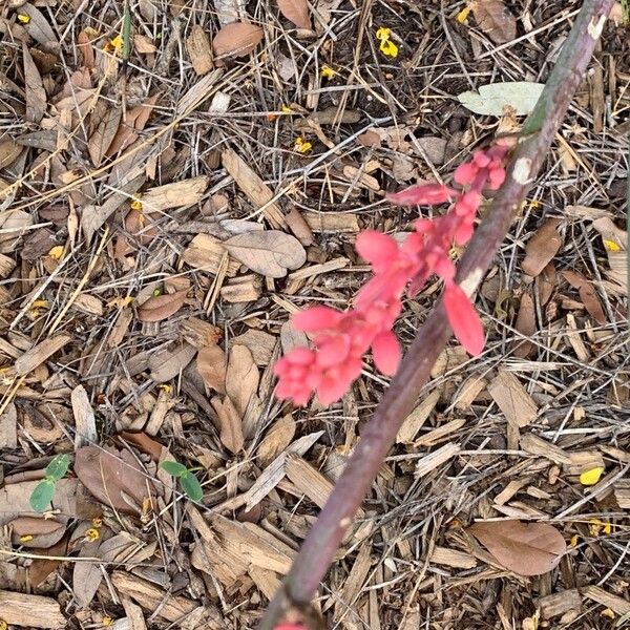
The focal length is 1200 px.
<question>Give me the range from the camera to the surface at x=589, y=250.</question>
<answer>~593 mm.</answer>
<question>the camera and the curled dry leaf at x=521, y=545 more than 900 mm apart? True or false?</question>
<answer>False.</answer>
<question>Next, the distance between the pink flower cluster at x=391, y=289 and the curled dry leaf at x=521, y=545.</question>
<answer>~224 mm.</answer>
